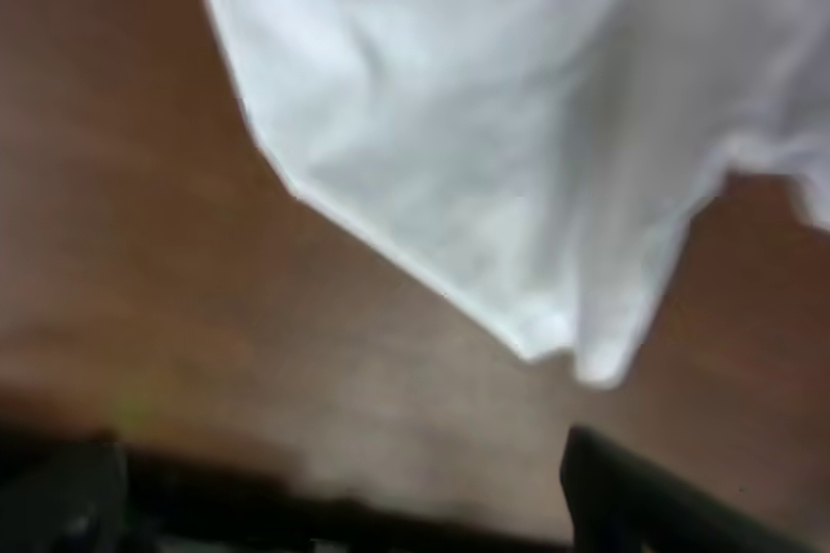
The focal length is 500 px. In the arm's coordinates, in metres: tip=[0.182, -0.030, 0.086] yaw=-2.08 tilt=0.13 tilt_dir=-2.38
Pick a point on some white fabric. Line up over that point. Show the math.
White fabric: pixel (511, 132)
Spot straight below the gripper: (312, 245)
Error right in the picture ≈ 0.068 m
Error up in the picture ≈ 0.038 m
Picture right, in the arm's axes = (cos(yaw), sin(yaw)) = (cos(-2.08), sin(-2.08)) = (-0.487, -0.873)
Picture up, in the arm's axes = (-sin(yaw), cos(yaw)) = (0.873, -0.487)
Move = error right · picture right + error up · picture up = 0.068 · (-0.487, -0.873) + 0.038 · (0.873, -0.487) = (0.000, -0.078) m
New position = tip + move = (0.182, -0.030) + (0.000, -0.078) = (0.182, -0.108) m
Length of the move = √(0.000² + (-0.078)²) = 0.078 m
Lined up already (within 0.02 m)? 0.078 ≥ 0.02, so no
